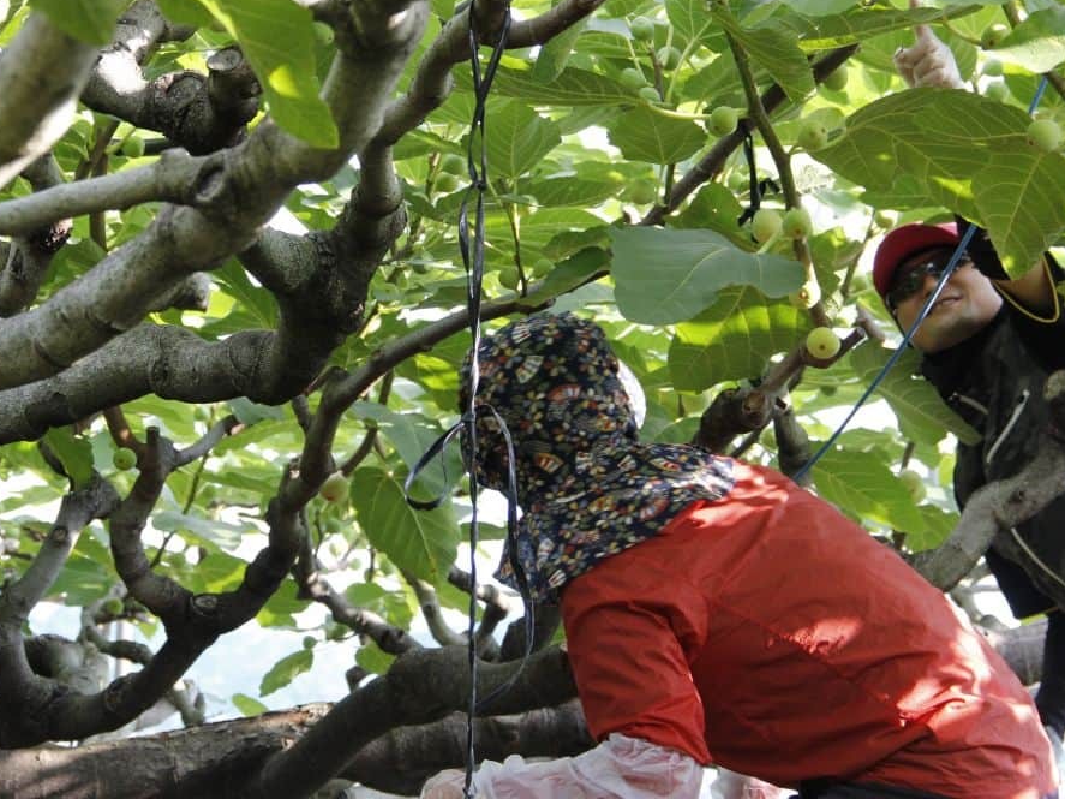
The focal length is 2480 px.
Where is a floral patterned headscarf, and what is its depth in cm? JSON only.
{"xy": [574, 451], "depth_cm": 304.6}
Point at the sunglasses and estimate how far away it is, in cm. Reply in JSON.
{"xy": [916, 278], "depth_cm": 338.7}
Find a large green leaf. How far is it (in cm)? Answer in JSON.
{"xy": [970, 170], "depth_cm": 279.1}
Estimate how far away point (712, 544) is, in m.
2.865
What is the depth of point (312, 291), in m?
2.607
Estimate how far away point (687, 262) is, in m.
2.710
